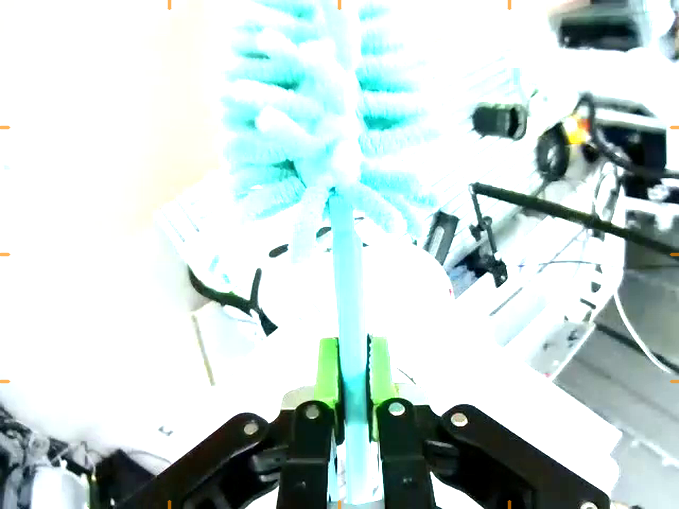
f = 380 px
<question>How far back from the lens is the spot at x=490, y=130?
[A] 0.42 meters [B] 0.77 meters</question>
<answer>B</answer>
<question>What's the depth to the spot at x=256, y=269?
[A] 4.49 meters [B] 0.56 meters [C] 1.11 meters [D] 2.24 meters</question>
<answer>B</answer>
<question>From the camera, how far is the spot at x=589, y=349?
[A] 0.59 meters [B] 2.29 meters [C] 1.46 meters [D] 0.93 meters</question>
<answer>B</answer>
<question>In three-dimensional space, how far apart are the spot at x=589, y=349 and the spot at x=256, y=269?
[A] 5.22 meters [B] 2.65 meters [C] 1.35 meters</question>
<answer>B</answer>
